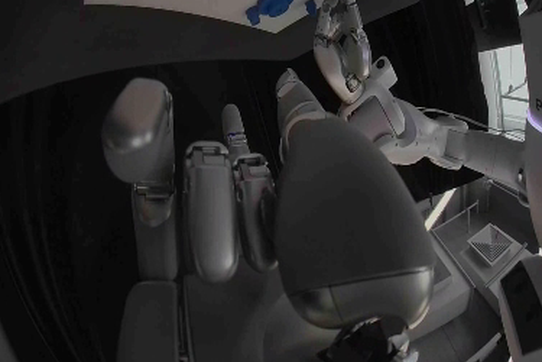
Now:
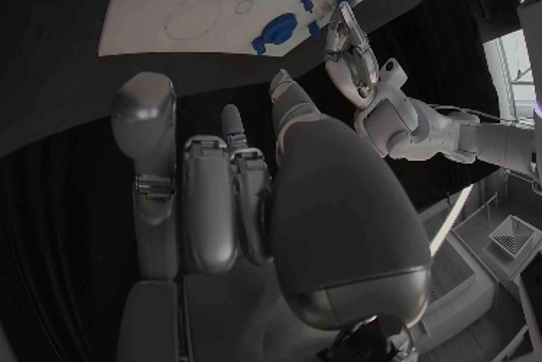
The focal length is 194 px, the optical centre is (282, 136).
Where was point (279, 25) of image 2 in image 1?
out of view
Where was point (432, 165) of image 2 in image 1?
[417, 169]
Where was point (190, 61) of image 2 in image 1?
[179, 23]
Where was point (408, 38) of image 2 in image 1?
[404, 35]
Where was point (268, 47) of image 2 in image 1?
[262, 18]
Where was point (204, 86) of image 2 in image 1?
[193, 53]
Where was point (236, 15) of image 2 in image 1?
out of view
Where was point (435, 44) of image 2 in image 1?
[431, 45]
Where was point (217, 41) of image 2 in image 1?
[210, 3]
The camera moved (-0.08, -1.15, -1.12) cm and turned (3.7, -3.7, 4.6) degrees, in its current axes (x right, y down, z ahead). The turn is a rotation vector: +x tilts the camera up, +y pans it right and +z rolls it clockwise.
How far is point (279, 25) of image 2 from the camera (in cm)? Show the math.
Same point in image 1: out of view, so can't triangulate
Depth by eye ~ 27.8 cm
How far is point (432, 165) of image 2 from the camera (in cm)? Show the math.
Same point in image 1: (417, 169)
Lens distortion: too large to triangulate
Depth by eye ~ 115.0 cm
